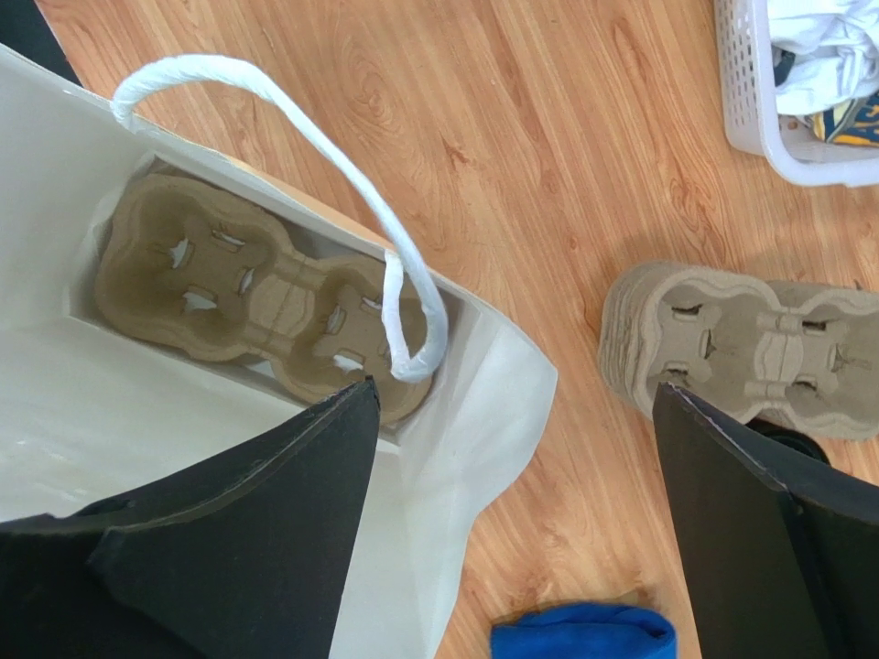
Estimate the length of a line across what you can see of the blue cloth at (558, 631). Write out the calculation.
Actual size ≈ 14.8 cm
Edge pixels: (493, 631), (674, 631)
Size in pixels = 674 − 493 = 181 px
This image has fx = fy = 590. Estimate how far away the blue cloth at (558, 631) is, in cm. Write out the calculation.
Depth = focal length × actual size ÷ size in pixels = 590 × 14.8 ÷ 181 = 48.2 cm
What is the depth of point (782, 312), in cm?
40.0
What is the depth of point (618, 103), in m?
0.456
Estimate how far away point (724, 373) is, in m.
0.421
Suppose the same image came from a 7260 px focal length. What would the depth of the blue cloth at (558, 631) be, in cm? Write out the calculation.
Depth = focal length × actual size ÷ size in pixels = 7260 × 14.8 ÷ 181 = 593.6 cm
